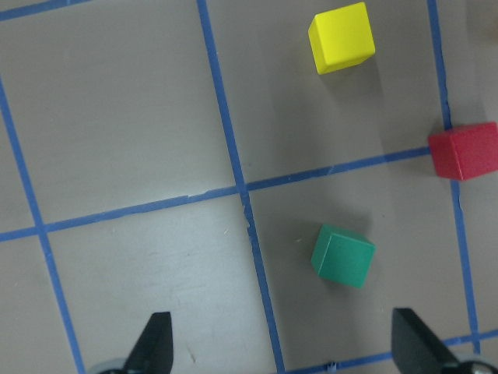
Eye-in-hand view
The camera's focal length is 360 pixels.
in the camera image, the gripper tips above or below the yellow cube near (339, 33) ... Below.
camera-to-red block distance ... 36.2 centimetres.
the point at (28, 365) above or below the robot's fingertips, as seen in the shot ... Below.
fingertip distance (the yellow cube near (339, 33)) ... 28.8 centimetres.
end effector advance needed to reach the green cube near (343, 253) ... 21.0 centimetres.
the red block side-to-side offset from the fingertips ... 20.2 centimetres to the right.
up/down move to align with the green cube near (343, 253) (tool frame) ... 3.2 centimetres down.
